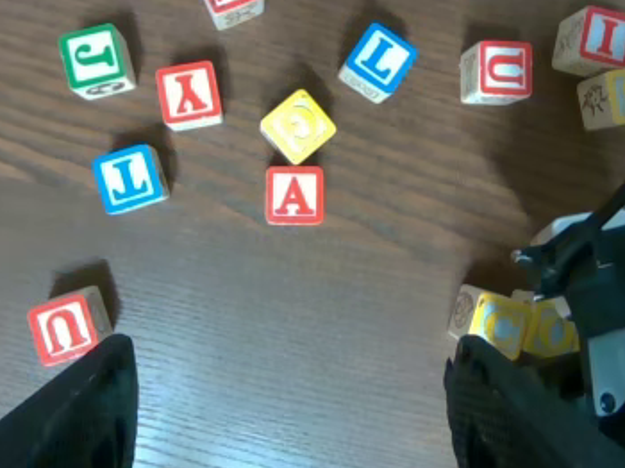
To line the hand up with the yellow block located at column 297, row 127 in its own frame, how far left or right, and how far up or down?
Right: 0.5 cm; down: 4.7 cm.
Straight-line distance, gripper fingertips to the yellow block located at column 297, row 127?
22.0 cm.
